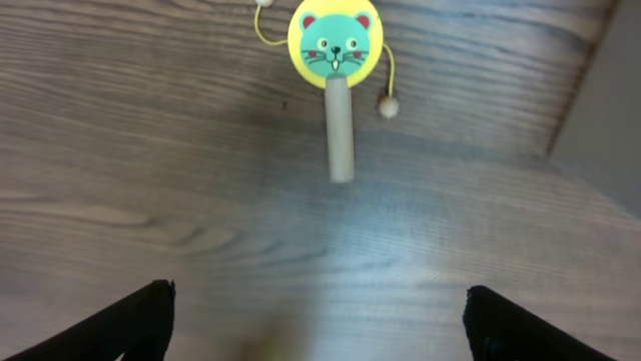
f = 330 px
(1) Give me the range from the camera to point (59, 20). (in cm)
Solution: Somewhere near 19.5 cm.
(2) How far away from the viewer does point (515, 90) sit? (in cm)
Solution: Point (515, 90) sits about 17.5 cm away.
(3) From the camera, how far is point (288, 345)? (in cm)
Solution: About 28.2 cm from the camera.
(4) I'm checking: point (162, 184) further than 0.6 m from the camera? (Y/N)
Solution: N
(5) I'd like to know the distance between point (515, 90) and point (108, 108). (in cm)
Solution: The distance is about 25.0 cm.
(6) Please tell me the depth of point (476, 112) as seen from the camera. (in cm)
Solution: It's 18.3 cm away.
